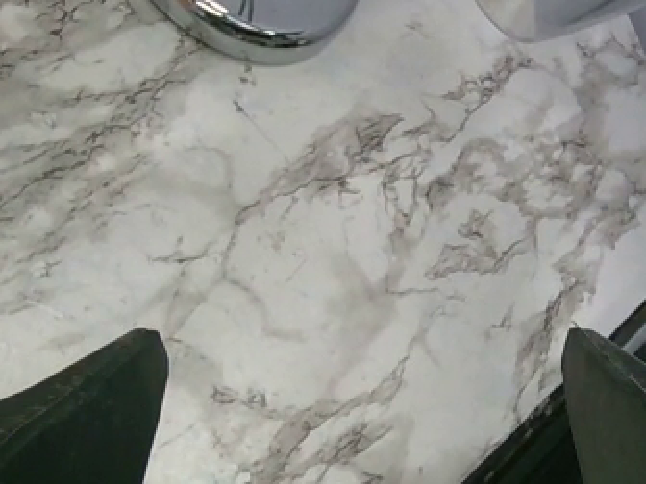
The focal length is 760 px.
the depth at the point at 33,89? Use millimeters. 354
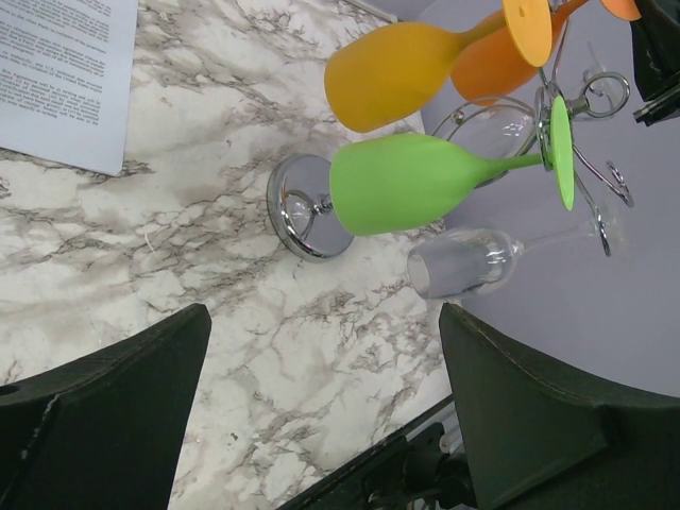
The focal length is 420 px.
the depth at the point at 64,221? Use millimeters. 357
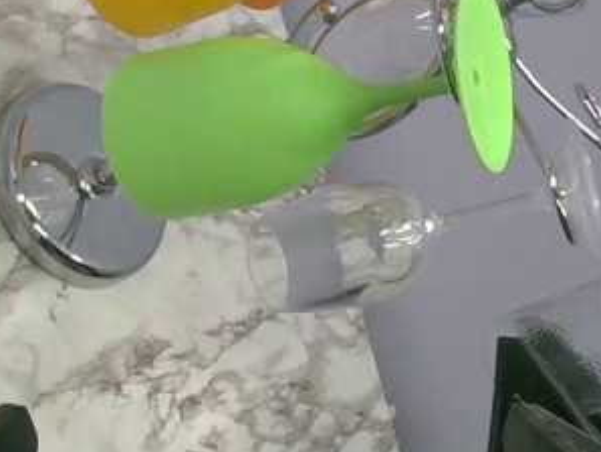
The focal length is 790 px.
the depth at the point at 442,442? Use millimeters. 871
